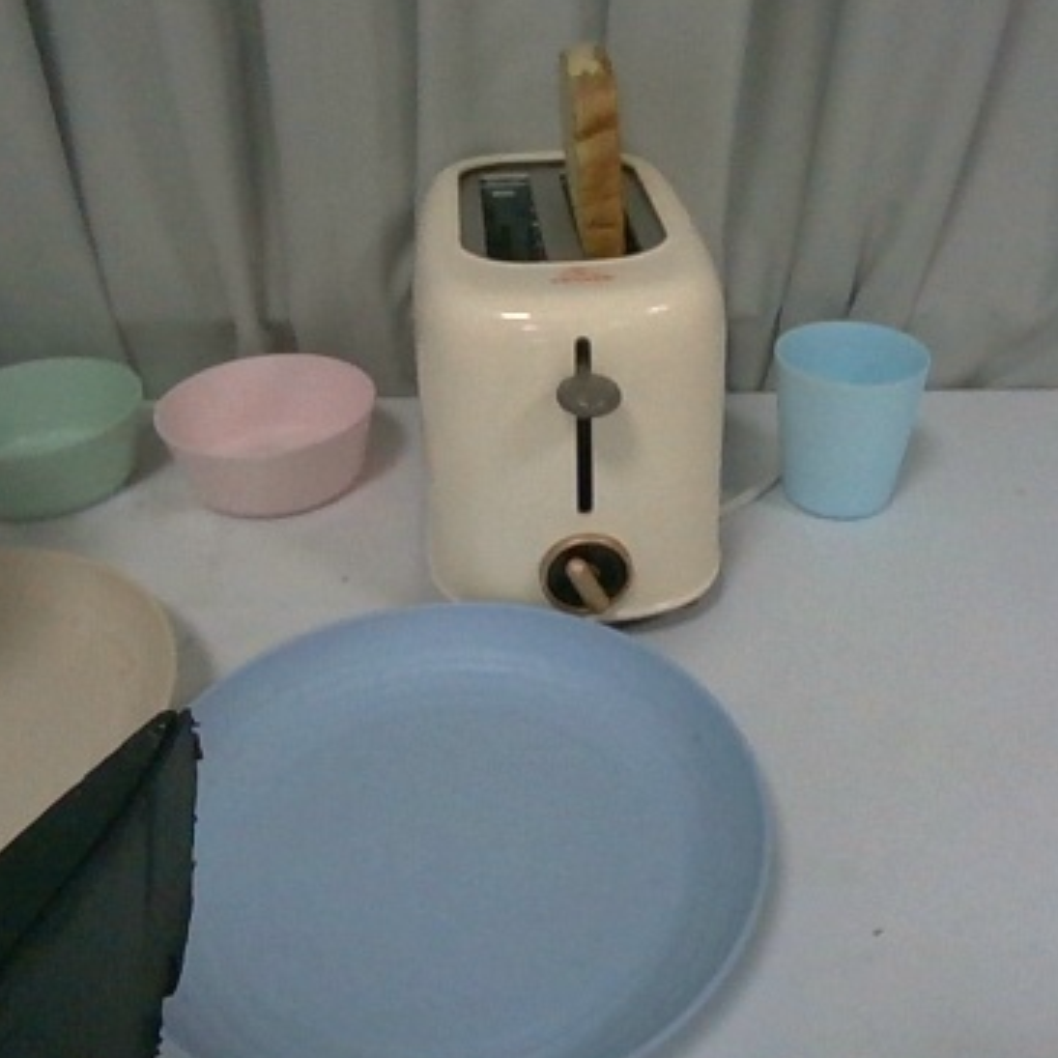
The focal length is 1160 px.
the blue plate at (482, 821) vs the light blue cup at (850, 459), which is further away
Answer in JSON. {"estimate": "light blue cup"}
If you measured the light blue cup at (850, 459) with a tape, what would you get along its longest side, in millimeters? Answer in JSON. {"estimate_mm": 103}
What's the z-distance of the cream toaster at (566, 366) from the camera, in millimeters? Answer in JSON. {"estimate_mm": 447}
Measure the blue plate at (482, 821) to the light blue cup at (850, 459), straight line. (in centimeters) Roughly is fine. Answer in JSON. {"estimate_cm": 27}
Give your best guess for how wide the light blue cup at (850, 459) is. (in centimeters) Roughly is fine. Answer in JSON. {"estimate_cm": 6}
